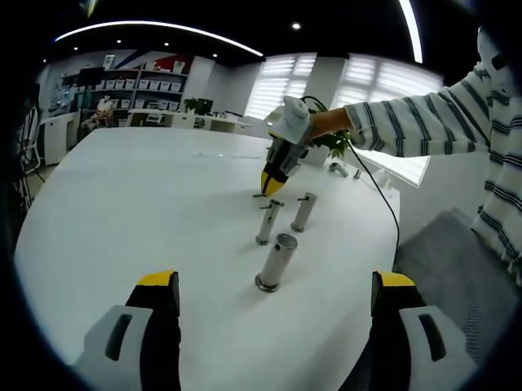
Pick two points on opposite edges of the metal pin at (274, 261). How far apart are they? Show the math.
True size ≈ 1.8 cm
Opposite edges: (267, 258), (285, 267)
Size in pixels = sqrt((285 - 267)^2 + (267 - 258)^2) = 20 px
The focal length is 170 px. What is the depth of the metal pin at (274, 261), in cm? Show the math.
Distance from the camera = focal length * true size / size in pixels = 170 * 1.8 / 20 = 15.3 cm
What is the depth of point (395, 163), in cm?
188.8
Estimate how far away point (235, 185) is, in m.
0.377
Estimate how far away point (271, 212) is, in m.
0.207
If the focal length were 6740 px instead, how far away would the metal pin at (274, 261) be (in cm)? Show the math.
Distance from the camera = focal length * true size / size in pixels = 6740 * 1.8 / 20 = 606.6 cm
